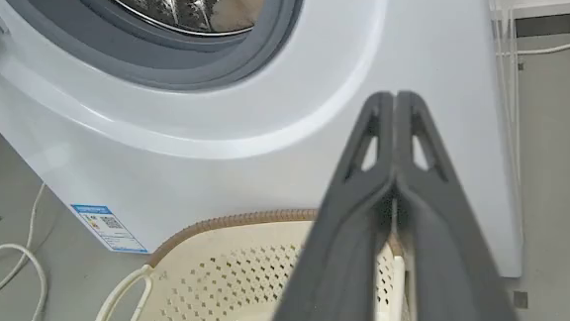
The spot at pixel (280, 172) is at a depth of 21.0 inches.
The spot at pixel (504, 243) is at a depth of 19.6 inches.
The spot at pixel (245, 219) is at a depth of 23.1 inches.
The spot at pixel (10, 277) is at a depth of 36.4 inches.
